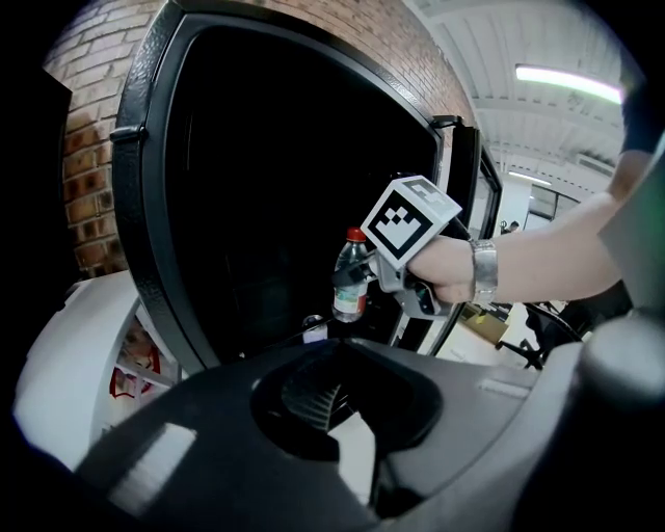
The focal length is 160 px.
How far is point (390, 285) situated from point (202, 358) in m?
0.20

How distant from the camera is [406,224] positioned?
138 mm

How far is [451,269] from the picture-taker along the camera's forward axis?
132mm

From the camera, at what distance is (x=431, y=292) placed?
168 mm

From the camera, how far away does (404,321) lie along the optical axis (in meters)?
0.32

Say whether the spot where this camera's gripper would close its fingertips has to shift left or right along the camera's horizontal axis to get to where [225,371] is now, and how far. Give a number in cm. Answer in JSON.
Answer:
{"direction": "left", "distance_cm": 5.5}

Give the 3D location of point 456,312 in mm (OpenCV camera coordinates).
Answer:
(469, 184, 509)

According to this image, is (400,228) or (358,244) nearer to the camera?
(400,228)

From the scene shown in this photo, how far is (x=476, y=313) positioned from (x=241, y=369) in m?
1.71

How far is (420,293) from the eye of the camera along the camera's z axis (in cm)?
17.6

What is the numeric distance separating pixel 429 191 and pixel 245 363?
0.20 metres

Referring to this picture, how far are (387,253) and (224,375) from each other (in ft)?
0.53

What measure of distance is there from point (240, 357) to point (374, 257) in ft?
0.82

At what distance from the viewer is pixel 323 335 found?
0.30 metres

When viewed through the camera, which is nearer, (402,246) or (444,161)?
(402,246)

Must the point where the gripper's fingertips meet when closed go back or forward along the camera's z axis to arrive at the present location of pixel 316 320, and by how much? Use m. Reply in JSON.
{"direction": "forward", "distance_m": 0.197}

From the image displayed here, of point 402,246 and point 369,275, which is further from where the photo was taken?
point 369,275

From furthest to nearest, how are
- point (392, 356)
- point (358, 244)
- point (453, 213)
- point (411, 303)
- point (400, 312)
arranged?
1. point (400, 312)
2. point (358, 244)
3. point (411, 303)
4. point (453, 213)
5. point (392, 356)

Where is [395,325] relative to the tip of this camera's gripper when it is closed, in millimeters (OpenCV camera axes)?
(129, 88, 227)

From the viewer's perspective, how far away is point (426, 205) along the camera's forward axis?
0.401 ft

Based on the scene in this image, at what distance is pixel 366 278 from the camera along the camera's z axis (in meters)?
0.21

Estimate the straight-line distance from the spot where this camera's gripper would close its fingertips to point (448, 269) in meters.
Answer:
0.12

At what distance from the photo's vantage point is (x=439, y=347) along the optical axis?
1.941ft

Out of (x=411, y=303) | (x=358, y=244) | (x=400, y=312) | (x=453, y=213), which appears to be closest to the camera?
(x=453, y=213)

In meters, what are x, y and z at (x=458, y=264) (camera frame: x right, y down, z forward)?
(0.117, 0.000, 0.128)

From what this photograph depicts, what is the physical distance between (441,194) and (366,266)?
0.12m

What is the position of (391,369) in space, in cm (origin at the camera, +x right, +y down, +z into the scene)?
(2.5, 4.7, 6.0)
